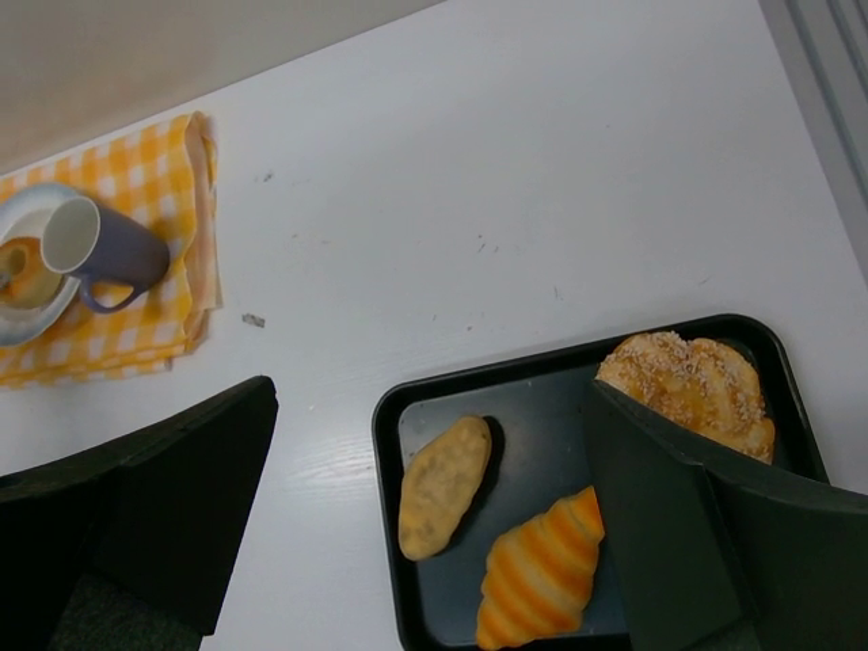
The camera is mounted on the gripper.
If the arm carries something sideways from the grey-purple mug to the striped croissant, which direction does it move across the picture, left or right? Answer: Right
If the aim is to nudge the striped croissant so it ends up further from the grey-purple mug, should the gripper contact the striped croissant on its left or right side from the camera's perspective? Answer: Left
